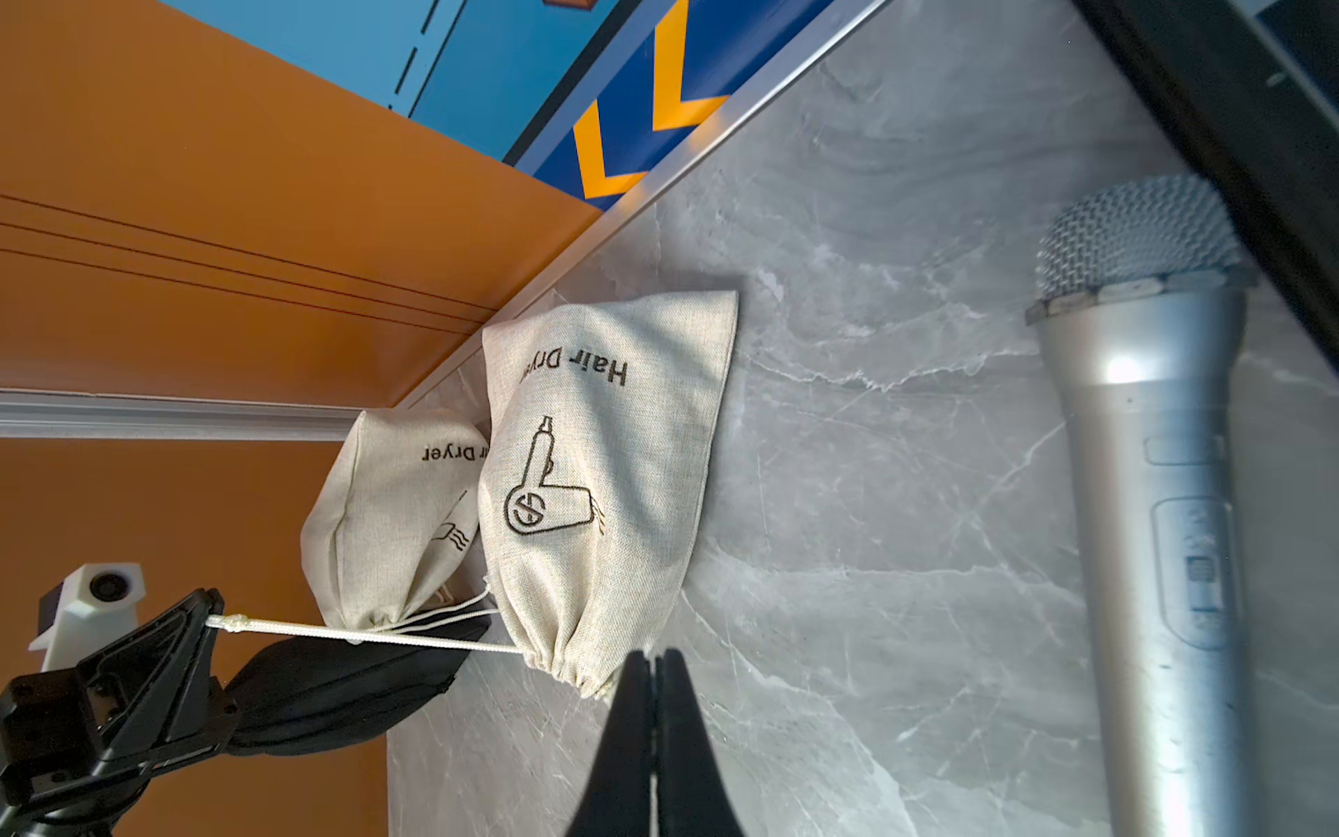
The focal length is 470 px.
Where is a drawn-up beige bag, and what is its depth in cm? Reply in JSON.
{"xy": [607, 379], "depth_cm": 27.7}
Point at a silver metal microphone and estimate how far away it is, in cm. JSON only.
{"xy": [1137, 318], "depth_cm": 13.0}
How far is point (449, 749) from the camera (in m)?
0.52
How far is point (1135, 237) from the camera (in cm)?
13.1
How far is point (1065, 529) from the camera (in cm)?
17.2
